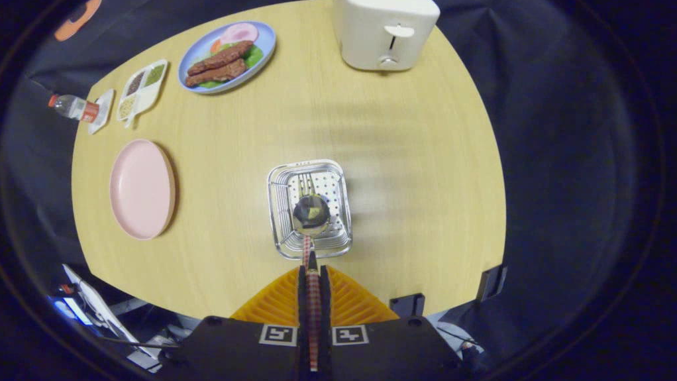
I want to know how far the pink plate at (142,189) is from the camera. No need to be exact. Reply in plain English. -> The z-distance from the camera to the pink plate at (142,189) is 11 inches.
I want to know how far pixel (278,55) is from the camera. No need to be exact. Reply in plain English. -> The z-distance from the camera to pixel (278,55) is 12 inches.
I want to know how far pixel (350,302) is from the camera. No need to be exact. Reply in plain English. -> The z-distance from the camera to pixel (350,302) is 4 inches.
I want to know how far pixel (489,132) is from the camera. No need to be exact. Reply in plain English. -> The z-distance from the camera to pixel (489,132) is 12 inches.
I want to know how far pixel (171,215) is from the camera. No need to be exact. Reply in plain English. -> The z-distance from the camera to pixel (171,215) is 11 inches.
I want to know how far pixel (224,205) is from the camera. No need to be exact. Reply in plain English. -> The z-distance from the camera to pixel (224,205) is 12 inches.
